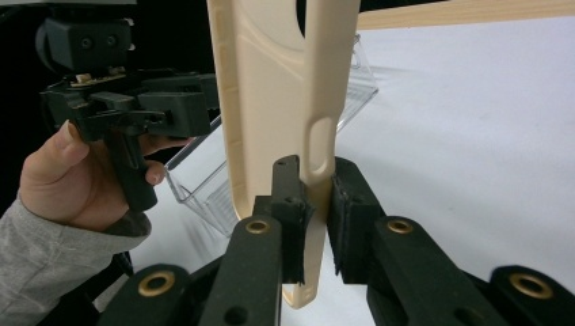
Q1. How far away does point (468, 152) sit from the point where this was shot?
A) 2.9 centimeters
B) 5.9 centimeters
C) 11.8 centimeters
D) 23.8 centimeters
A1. D)

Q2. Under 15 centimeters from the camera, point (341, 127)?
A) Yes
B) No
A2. B)

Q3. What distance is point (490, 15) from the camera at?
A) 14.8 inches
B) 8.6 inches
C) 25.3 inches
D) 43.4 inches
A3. A)

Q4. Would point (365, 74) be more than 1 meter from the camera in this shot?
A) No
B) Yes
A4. A)

